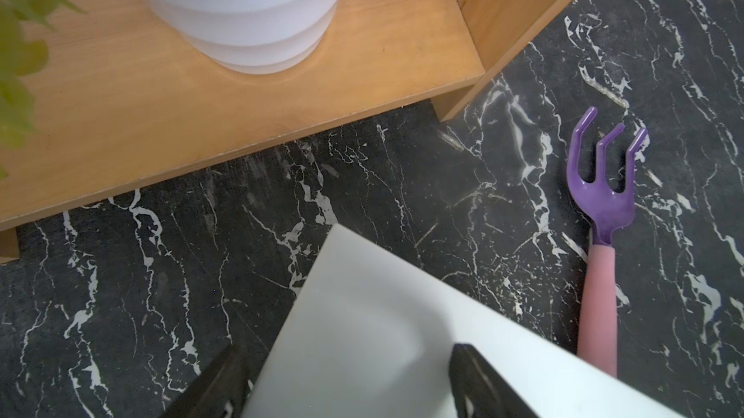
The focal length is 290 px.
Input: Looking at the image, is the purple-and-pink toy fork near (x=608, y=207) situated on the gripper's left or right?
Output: Right
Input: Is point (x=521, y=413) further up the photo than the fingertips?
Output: No
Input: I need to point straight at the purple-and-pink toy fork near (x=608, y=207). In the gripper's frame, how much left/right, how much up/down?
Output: 0.224m right / 0.035m down
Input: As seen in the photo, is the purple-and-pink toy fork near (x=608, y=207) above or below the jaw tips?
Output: Above
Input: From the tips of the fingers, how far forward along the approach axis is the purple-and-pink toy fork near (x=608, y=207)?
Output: 0.159m
